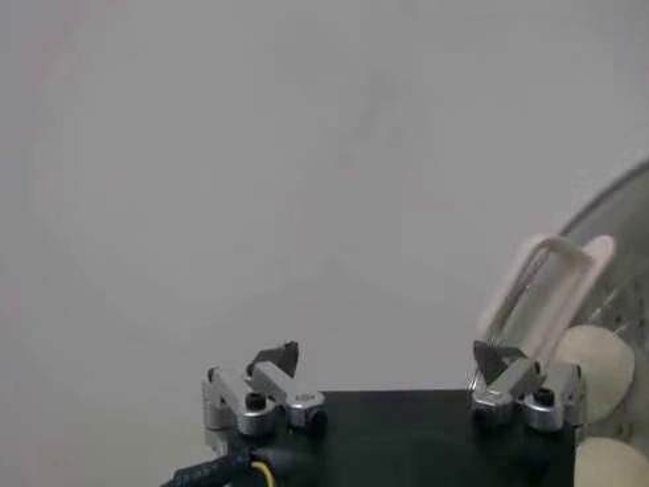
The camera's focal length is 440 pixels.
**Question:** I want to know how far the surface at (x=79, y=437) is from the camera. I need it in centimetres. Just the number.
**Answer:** 54.5

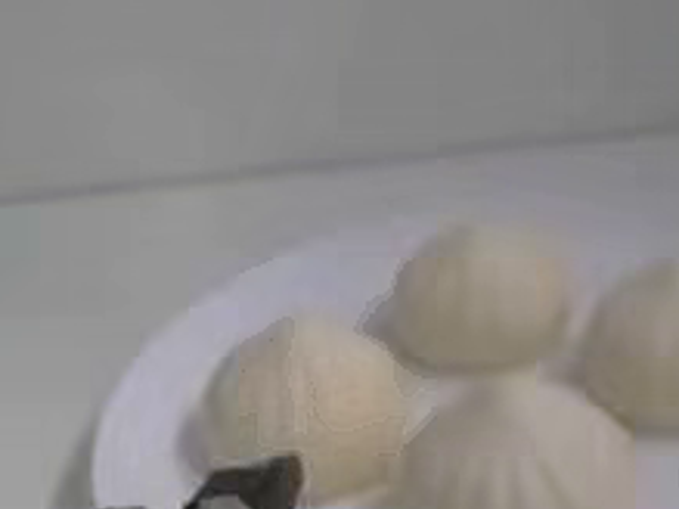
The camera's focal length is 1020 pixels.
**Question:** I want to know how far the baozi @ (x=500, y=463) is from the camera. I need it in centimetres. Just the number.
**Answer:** 31.8

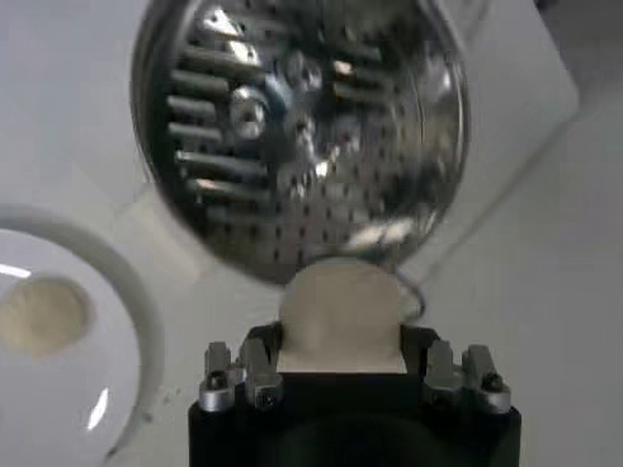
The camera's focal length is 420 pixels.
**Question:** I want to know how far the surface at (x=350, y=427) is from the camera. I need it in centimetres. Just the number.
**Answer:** 13.1

